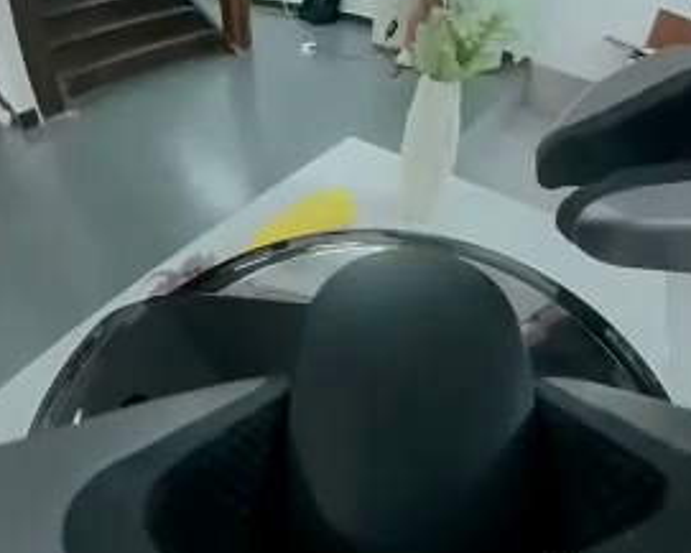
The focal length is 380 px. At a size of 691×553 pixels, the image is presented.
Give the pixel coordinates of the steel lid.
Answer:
(600, 330)

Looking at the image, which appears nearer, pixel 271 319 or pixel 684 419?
pixel 684 419

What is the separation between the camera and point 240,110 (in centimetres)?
189.2

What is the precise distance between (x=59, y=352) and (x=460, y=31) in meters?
0.56

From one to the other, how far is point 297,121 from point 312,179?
1.38 metres

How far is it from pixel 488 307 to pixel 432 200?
1.389 feet

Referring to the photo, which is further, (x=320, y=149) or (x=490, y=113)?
(x=490, y=113)

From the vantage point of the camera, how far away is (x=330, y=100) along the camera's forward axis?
199.3 cm

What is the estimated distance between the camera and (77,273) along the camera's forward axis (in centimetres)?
120.1

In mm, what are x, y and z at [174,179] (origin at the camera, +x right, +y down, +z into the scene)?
(-718, -377, 1529)

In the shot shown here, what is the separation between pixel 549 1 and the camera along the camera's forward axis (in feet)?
6.70

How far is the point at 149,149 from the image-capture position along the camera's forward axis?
5.415 feet

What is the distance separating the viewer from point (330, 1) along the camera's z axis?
2968 mm

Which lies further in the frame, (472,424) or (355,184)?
(355,184)

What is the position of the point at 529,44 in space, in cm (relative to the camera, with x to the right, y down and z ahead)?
(137.6, -173.0, 234.2)

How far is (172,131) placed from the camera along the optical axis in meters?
1.74

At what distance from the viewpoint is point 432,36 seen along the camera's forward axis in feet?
1.15

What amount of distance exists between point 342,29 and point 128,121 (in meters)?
2.07
